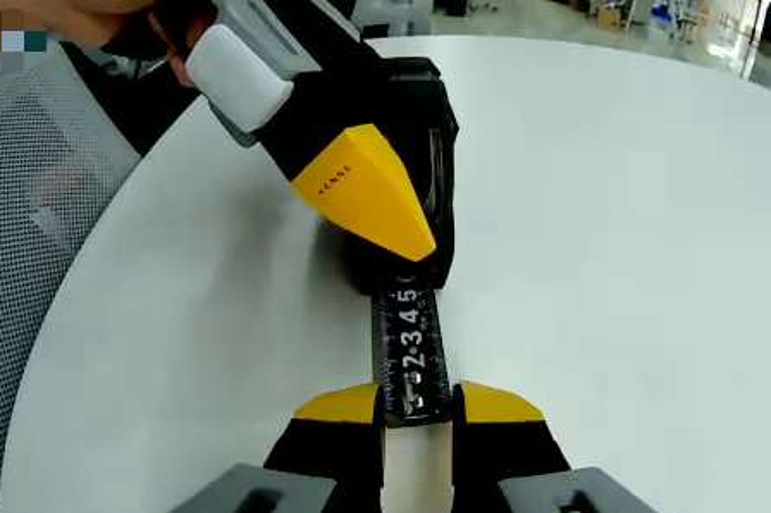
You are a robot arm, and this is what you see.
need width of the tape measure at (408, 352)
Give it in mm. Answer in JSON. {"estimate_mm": 25}
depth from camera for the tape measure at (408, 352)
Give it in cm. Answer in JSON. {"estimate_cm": 12}
